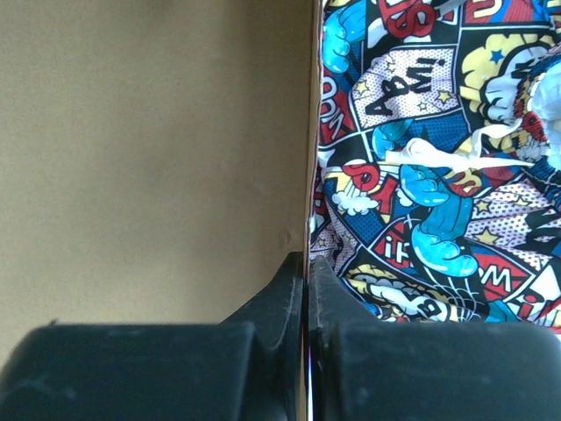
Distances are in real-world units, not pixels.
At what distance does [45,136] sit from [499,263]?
389 mm

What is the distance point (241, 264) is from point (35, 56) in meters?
0.119

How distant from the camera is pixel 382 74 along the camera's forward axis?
0.444 m

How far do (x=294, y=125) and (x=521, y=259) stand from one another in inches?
12.83

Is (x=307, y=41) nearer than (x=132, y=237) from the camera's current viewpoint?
Yes

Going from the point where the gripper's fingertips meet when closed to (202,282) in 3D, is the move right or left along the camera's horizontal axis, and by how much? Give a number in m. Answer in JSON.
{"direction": "left", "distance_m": 0.043}

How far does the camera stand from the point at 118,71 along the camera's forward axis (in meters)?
0.160

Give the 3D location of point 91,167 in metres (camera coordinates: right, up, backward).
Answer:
(-0.079, 0.018, -0.167)

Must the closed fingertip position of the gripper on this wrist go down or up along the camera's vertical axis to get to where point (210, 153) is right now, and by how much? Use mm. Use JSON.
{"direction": "up", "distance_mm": 44}

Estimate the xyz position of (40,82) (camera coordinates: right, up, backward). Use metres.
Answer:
(-0.098, 0.052, -0.163)

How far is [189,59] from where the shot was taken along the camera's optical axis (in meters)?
0.156

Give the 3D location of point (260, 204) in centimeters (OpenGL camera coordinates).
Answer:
(-0.8, 0.2, -16.2)

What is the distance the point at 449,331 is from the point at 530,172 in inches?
16.30

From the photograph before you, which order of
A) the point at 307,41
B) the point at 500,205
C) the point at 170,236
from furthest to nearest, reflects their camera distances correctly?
the point at 500,205
the point at 170,236
the point at 307,41

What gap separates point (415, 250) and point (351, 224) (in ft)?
0.282

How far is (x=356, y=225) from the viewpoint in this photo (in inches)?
18.12

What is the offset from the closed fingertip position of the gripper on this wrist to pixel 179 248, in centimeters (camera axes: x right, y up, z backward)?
(-5.3, 0.3, -2.1)

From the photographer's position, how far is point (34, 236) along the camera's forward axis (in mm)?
172

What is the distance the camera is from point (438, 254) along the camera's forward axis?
1.308 feet

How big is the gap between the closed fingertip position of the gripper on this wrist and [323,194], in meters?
0.396

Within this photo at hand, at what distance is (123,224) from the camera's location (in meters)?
0.170

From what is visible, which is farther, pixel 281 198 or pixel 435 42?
pixel 435 42

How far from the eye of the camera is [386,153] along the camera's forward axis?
0.449 metres

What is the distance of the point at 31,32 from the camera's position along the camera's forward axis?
0.530 feet

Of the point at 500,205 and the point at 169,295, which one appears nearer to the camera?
the point at 169,295

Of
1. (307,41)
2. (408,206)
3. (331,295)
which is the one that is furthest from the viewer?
(408,206)

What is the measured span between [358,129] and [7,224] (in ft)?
1.247
